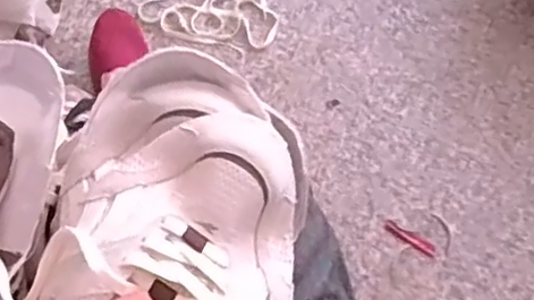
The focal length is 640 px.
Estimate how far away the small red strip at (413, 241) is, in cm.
88.9
